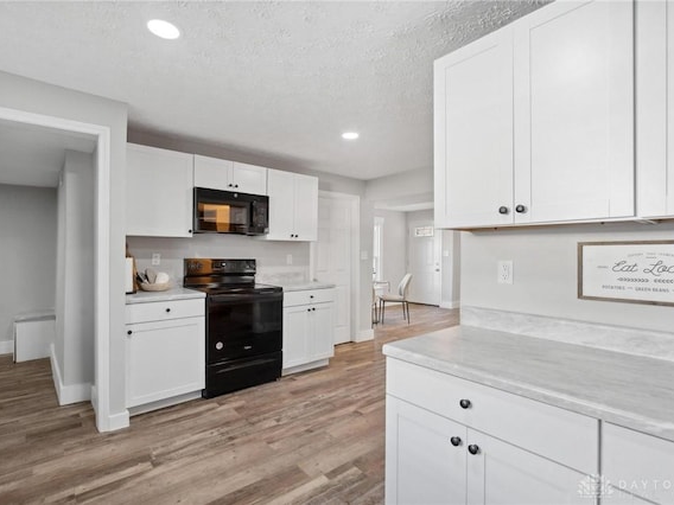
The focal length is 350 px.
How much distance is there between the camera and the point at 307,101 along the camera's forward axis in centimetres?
254

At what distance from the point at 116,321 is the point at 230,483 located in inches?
53.7

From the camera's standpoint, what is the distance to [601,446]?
0.94m

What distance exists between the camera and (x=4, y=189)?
14.1 feet

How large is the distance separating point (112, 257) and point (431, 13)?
8.00 feet

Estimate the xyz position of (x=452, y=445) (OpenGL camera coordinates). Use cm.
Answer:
(41, -68, -125)

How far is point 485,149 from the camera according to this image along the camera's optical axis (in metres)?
1.49

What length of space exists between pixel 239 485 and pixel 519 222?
193 cm

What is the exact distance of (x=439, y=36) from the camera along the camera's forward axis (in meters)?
1.78

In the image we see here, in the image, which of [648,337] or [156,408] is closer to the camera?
[648,337]

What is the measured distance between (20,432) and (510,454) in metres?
3.12

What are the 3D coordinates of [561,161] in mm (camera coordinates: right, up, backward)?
(812, 328, -1300)

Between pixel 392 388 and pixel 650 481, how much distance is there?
788mm

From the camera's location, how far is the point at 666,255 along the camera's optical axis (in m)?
1.31

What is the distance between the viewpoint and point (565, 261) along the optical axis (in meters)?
1.56

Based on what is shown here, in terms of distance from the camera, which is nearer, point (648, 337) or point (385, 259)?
point (648, 337)

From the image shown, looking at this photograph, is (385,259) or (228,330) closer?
(228,330)

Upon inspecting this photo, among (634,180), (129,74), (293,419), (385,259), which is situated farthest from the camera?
(385,259)

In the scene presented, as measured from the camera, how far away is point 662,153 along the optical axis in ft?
3.66

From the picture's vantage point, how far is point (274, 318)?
340cm

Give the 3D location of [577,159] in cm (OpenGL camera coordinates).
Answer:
(84, 33, -127)

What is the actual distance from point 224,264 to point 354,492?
2.52 m

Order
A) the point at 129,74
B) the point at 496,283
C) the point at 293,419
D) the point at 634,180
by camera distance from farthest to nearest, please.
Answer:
the point at 293,419 → the point at 129,74 → the point at 496,283 → the point at 634,180
